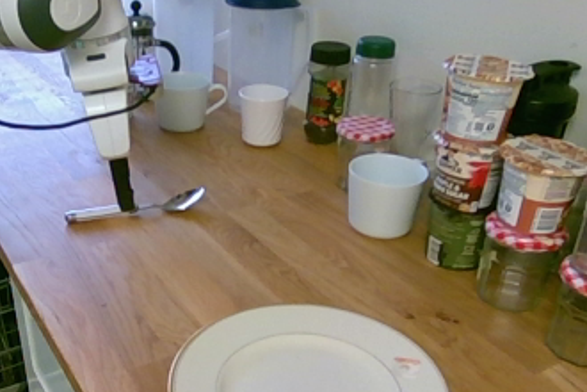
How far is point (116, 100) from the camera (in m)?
0.760
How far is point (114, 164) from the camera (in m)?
0.836
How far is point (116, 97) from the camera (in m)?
0.760
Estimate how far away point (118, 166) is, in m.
0.839
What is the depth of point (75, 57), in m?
0.771
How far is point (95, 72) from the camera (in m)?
0.750
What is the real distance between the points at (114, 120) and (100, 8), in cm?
11.8
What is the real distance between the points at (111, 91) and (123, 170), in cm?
11.1
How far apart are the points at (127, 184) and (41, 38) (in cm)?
22.5
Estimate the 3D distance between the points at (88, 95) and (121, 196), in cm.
15.1
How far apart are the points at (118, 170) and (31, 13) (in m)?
0.227
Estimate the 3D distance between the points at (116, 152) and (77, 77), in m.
0.092
